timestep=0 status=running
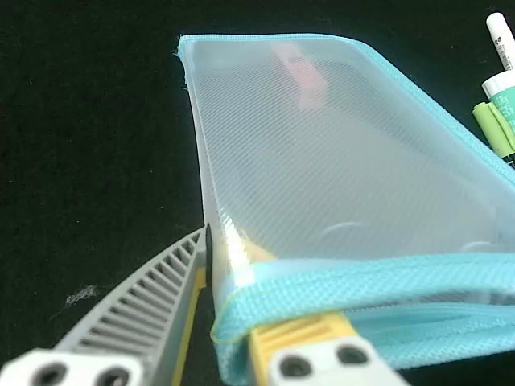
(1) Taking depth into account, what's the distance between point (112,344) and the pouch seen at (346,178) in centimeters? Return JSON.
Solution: {"result_cm": 14.9}
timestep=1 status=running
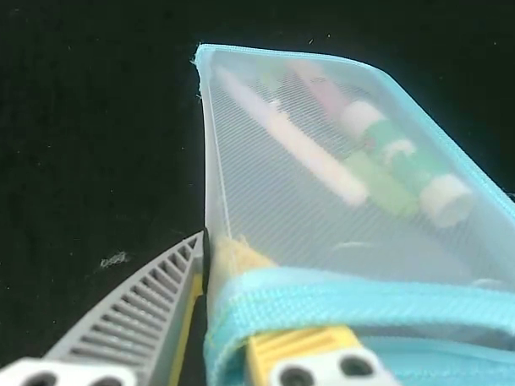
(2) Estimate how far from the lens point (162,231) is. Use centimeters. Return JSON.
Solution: {"result_cm": 24.5}
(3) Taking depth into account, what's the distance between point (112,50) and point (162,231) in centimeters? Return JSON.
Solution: {"result_cm": 12.7}
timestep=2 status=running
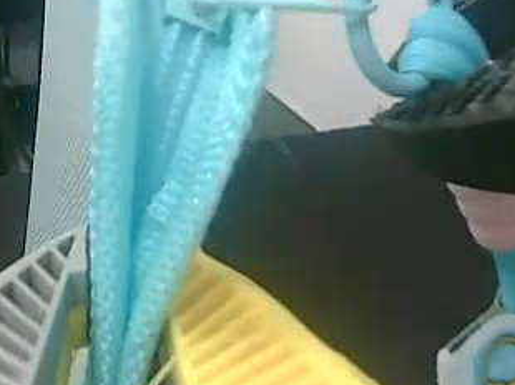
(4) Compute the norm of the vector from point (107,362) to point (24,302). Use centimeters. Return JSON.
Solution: {"result_cm": 1.5}
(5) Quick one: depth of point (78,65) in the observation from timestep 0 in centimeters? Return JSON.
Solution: {"result_cm": 24.9}
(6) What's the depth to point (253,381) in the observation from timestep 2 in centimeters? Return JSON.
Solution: {"result_cm": 10.2}
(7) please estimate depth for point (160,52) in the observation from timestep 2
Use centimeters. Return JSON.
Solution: {"result_cm": 10.6}
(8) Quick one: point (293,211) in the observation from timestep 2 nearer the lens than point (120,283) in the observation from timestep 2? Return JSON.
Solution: {"result": false}
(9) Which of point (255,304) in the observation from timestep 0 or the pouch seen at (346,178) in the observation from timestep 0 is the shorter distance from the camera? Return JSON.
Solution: {"result": "point (255,304) in the observation from timestep 0"}
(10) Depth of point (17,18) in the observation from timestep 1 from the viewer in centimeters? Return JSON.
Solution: {"result_cm": 25.7}
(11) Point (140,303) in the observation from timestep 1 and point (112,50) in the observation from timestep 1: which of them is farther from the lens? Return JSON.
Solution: {"result": "point (112,50) in the observation from timestep 1"}
